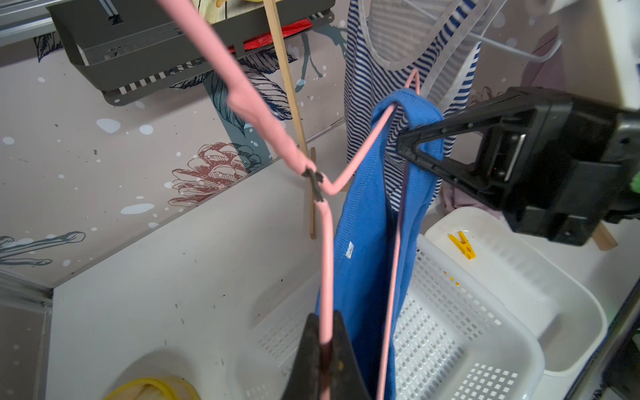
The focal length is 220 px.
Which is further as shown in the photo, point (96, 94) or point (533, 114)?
point (96, 94)

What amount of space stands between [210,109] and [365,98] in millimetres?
374

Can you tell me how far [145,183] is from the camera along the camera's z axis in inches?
21.68

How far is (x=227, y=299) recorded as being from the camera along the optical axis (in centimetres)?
46.1

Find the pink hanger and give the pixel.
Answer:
(326,249)

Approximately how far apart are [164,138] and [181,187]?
131 mm

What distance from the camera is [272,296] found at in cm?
45.5

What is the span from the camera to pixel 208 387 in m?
0.379

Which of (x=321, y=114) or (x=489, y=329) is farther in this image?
(x=321, y=114)

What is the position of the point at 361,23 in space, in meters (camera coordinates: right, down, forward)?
(0.077, -0.289, 0.403)

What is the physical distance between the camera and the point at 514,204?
13.3 centimetres

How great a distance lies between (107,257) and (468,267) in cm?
84.3

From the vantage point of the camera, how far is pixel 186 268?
51.0 cm

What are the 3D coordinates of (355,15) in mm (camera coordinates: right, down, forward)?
(68, -311, 415)

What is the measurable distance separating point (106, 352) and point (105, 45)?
20.01 inches

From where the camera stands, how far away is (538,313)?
0.390 m

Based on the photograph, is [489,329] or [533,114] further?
[489,329]

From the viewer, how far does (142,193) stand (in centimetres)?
55.9
